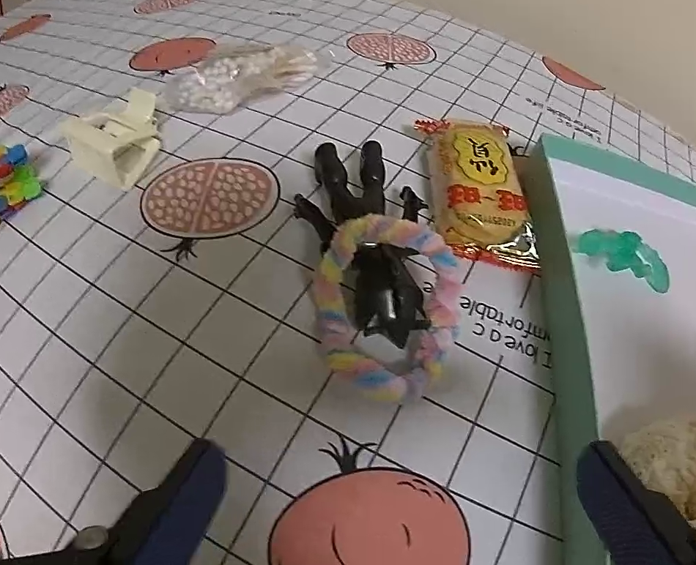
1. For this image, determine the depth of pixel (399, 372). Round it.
Looks like 0.17 m.
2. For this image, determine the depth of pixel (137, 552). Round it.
Looks like 0.06 m.
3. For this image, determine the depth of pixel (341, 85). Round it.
Looks like 0.29 m.
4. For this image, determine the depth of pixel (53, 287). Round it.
Looks like 0.18 m.
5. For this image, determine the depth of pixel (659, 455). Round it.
Looks like 0.13 m.
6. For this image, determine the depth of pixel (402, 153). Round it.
Looks like 0.25 m.
